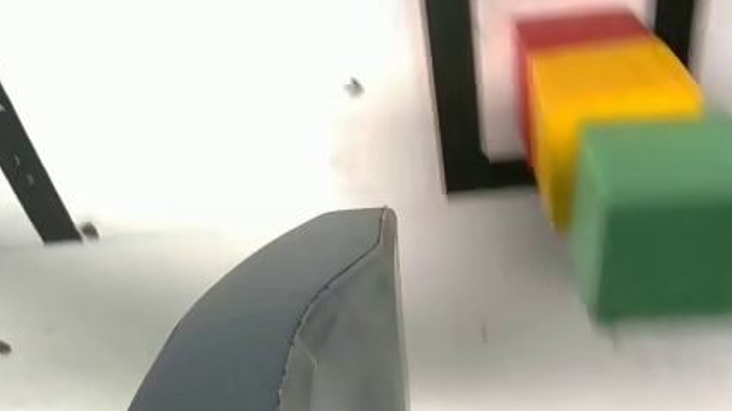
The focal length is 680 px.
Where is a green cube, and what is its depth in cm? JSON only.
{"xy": [677, 198], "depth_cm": 15.0}
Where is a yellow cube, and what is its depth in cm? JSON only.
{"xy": [627, 79], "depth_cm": 18.7}
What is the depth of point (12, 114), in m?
0.28
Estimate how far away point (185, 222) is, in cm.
30.3
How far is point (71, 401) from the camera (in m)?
0.38
